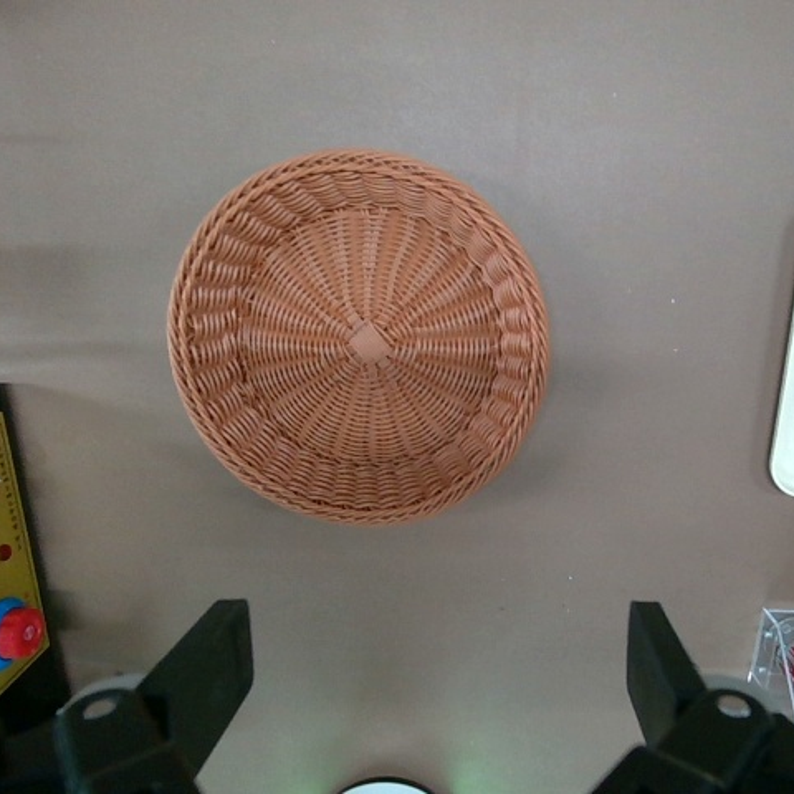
> Is the arm less likely to bump nearby things while moving the red button seen at column 19, row 637 than while moving the basket seen at column 361, row 351?
yes
> Which image half, left or right, should the arm drop a lid in so it shares a side with the red button seen at column 19, row 637?
left
